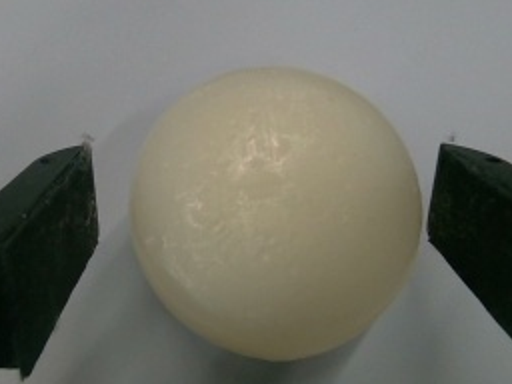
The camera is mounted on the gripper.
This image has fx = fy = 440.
The cream round soap lies at roughly 0.089 m from the camera.
The cream round soap measures 0.062 m across.
